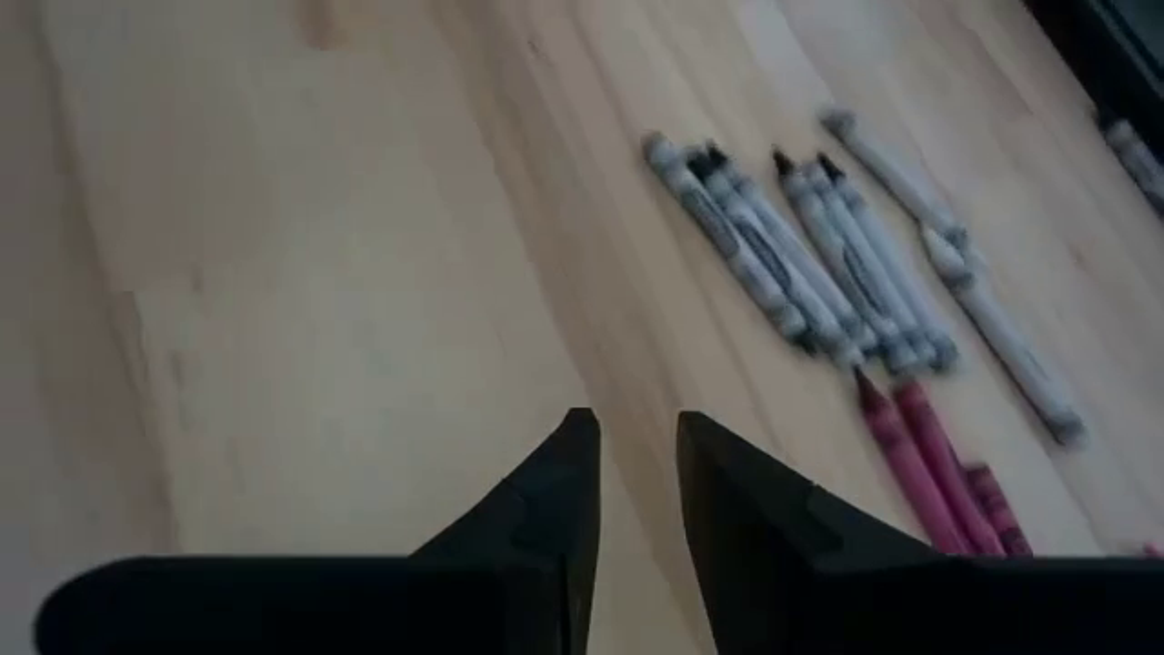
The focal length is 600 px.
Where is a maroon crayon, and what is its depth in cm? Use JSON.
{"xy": [886, 428], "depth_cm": 18.7}
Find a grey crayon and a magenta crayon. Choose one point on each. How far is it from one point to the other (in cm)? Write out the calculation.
Grey crayon: at (661, 151), depth ≈ 20.3 cm
Magenta crayon: at (915, 408), depth ≈ 19.1 cm
Difference across the image ≈ 11.8 cm
Depth difference = 20.3 − 19.1 = 1.2 cm
Straight-line distance = √(difference across the image² + depth difference²) = √(11.8² + 1.2²) = 11.9 cm
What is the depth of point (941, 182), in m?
0.232
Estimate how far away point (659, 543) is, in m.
0.167
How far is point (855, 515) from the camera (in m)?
0.067
